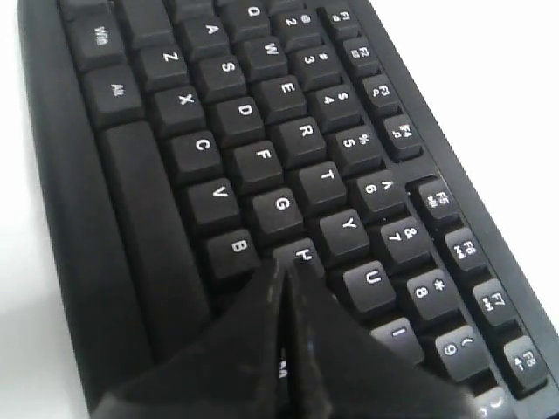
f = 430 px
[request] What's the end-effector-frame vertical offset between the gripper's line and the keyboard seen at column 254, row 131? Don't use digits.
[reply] forty millimetres up
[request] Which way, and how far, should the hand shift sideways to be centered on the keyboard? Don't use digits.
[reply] ten millimetres to the left
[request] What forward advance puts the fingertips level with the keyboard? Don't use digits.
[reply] fifty-one millimetres
